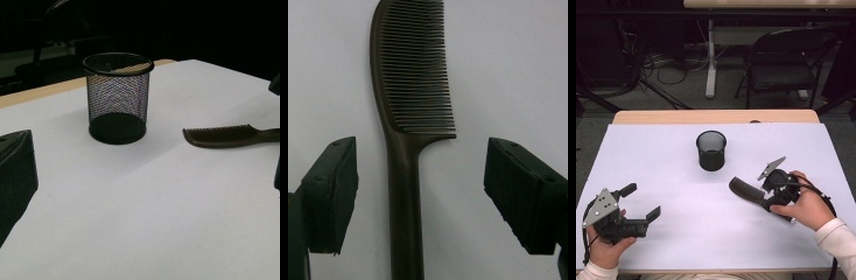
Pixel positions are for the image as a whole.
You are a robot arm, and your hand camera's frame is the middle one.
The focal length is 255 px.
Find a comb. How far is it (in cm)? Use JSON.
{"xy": [413, 88], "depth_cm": 16.6}
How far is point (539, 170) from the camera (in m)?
0.074
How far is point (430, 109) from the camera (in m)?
0.166
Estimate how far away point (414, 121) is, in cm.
16.1
